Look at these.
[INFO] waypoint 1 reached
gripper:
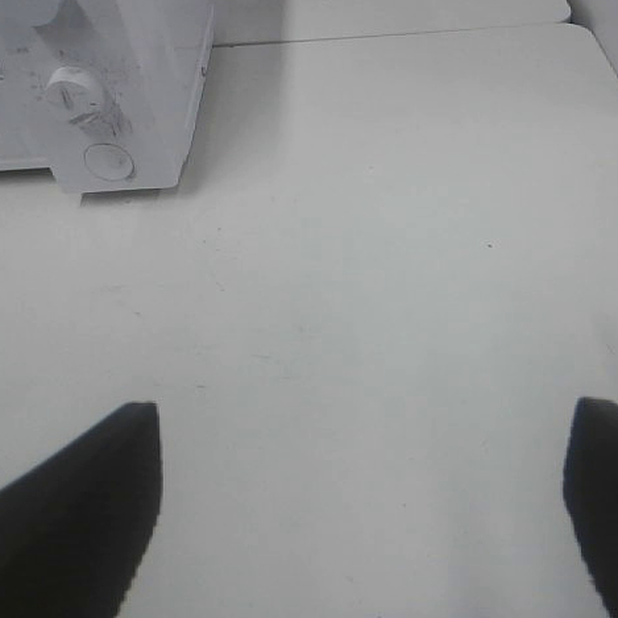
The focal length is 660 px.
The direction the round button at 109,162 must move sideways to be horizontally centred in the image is right.
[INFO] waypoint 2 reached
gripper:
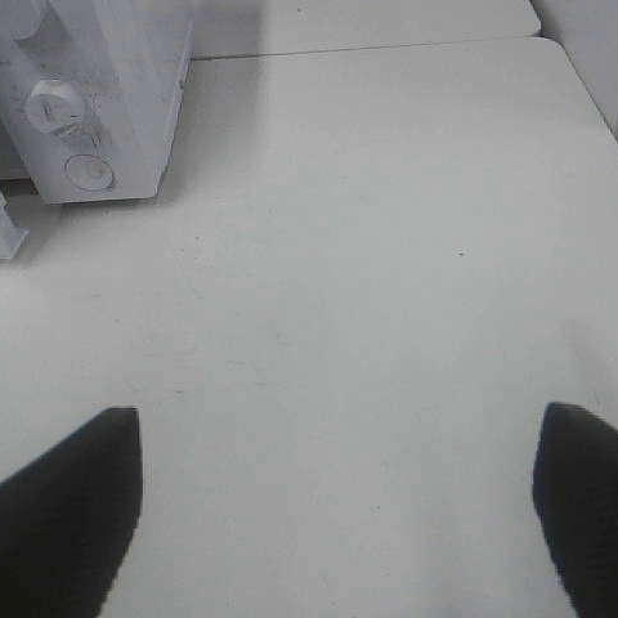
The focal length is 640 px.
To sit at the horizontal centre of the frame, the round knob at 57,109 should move right.
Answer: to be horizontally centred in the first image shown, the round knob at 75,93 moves right.
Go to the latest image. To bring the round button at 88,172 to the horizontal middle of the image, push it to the right.
